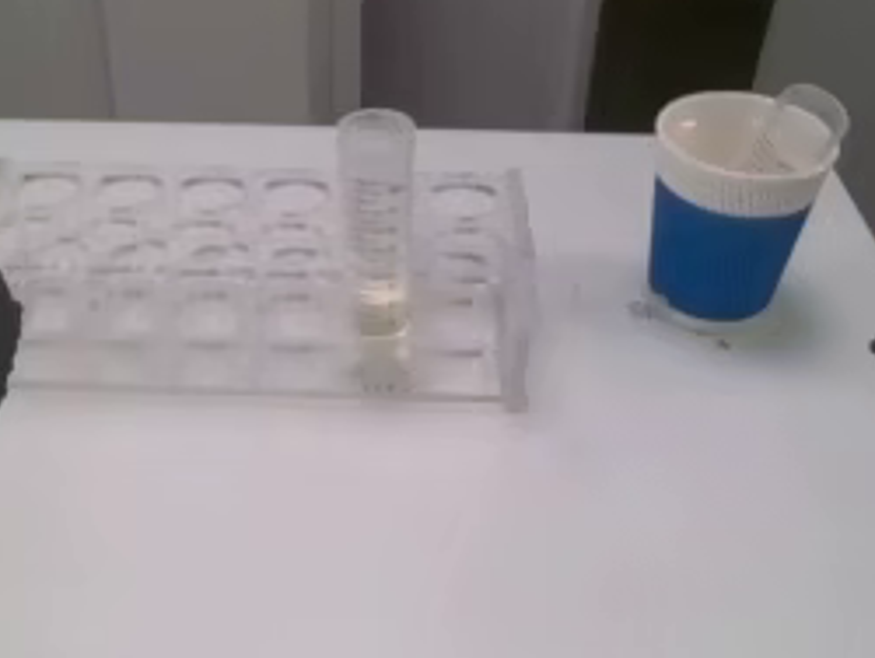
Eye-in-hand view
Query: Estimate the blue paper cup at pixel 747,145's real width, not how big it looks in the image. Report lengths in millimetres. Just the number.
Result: 63
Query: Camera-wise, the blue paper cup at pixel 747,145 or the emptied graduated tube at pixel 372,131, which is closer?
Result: emptied graduated tube
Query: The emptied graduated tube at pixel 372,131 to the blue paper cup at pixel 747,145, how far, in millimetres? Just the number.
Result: 186
